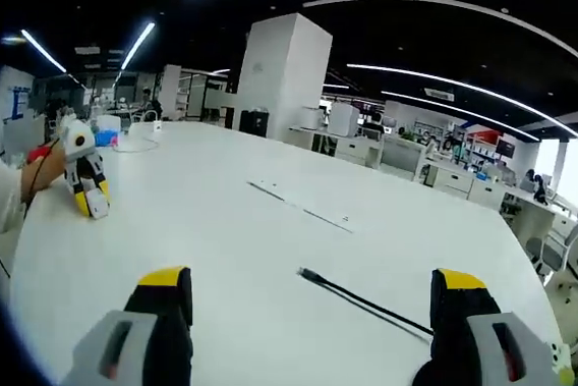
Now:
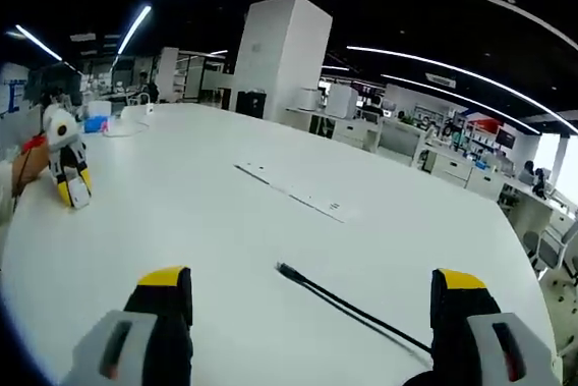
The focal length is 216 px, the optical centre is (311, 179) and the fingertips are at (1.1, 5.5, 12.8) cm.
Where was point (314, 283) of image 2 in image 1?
[335, 284]
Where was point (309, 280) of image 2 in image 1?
[330, 282]
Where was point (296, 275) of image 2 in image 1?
[318, 278]
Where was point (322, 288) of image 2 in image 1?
[341, 288]
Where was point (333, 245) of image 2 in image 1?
[346, 253]
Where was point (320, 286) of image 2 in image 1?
[340, 287]
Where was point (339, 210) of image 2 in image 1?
[349, 222]
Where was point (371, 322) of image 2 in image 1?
[387, 315]
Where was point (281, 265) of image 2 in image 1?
[303, 269]
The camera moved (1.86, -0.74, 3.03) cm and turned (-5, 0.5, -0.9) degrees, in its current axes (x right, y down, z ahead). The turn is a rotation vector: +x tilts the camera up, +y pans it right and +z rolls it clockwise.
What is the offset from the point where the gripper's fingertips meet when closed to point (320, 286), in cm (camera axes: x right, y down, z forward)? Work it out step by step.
Same point in image 1: (340, 287)
Lens distortion: small
Corrected for the turn = (340, 287) rotated by (5, -0.5, 0.9) degrees = (336, 265)
Shift in y = 265 - 286 = -21 px
Pixels from centre = 265 - 179 = 86 px
Depth = (focal length * move down - pixels from centre * move ahead) / shift = (216 * (-0.74) - 86 * 3.03) / (-21) = (-159.84 - 260.58) / (-21) = -420.42 / (-21) = 20.0 cm
Right of the camera: about 0.8 cm
Down from the camera: about 11.0 cm
From the fingertips = (right, down, depth) - fingertips = (0.8, 11.0, 20.0) - (1.1, 5.5, 12.8) = (-0.3, 5.5, 7.2) cm
Between the fingers? no
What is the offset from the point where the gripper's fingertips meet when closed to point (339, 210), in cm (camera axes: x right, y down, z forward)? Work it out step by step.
Same point in image 1: (349, 222)
Lens distortion: small
Corrected for the turn = (349, 222) rotated by (5, -0.5, 0.9) degrees = (346, 203)
Shift in x = 346 - 339 = 7 px, too small to triangulate
Estimated depth: about 38.4 cm
Right of the camera = (x - centre x) * depth / focal length = (339 - 311) * 38.4 / 216 = 5.0 cm
Down from the camera = (y - centre y) * depth / focal length = (210 - 179) * 38.4 / 216 = 5.5 cm
From the fingertips = (right, down, depth) - fingertips = (5.0, 5.5, 38.4) - (1.1, 5.5, 12.8) = (3.9, 0.0, 25.6) cm
Between the fingers? no
